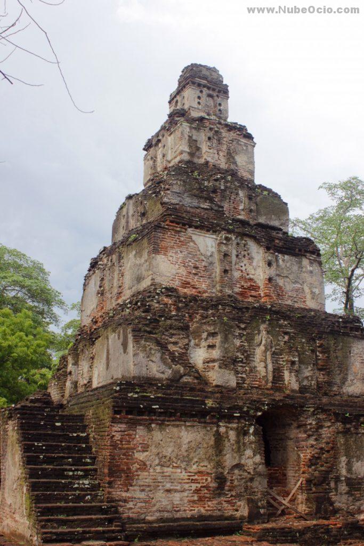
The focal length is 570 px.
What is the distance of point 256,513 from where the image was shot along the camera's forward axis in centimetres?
1109

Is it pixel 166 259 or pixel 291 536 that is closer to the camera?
pixel 291 536

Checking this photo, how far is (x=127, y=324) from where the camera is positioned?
11.9 m

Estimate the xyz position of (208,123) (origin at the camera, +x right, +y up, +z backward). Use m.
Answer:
(0.77, 4.31, -16.44)

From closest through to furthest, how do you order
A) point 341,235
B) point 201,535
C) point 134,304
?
point 201,535 → point 134,304 → point 341,235

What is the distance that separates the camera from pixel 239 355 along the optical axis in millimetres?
12680

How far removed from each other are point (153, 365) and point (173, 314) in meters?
1.42

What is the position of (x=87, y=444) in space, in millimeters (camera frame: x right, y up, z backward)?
(-1857, -3354, -11125)

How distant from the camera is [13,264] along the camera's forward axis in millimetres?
29188

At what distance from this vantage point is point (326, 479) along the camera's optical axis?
473 inches

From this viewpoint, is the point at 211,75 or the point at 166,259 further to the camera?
the point at 211,75

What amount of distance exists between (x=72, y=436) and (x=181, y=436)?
85.8 inches

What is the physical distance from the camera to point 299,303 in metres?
14.8

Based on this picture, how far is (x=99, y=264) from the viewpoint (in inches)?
639

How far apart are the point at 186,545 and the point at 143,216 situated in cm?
827

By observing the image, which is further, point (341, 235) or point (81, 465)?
point (341, 235)

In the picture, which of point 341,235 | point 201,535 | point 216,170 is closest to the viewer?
point 201,535

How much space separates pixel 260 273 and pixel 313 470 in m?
4.96

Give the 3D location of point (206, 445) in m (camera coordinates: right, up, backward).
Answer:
(0.48, -3.35, -11.05)

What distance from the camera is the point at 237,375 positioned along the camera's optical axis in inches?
492

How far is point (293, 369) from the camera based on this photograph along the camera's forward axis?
42.7 feet

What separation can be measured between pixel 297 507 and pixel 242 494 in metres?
1.55

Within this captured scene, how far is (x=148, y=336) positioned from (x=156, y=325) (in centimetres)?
47
